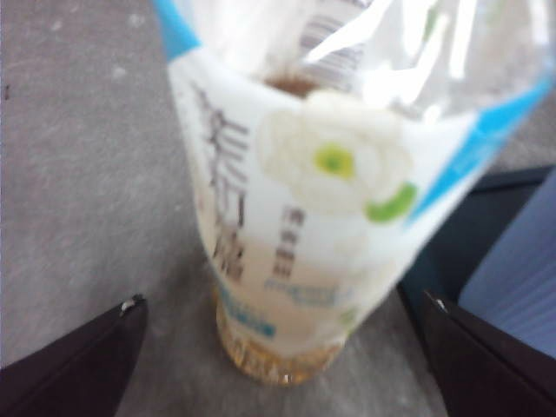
(1) From where this photo was taken, how far away is the surface at <160, 247> in mm? Leave out the unit.
Solution: 224
(2) What depth would a depth sensor at the camera report for the surface at <38, 259> in mm? Leave out the unit.
Solution: 214
(3) the camera and the surface at <62, 219> more than 400 millimetres apart? (Y/N)
Solution: N
